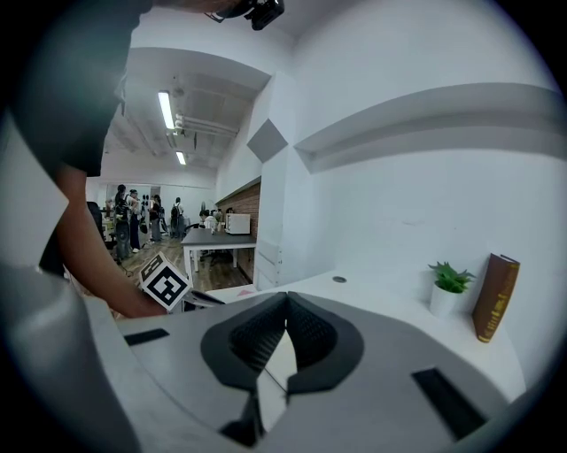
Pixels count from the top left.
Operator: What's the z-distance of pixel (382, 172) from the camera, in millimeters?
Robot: 498mm
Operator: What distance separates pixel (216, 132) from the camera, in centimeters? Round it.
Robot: 233cm
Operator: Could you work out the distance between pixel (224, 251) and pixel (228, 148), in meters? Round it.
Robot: 2.75m
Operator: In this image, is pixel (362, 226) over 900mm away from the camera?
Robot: No
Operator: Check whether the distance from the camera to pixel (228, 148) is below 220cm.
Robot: No
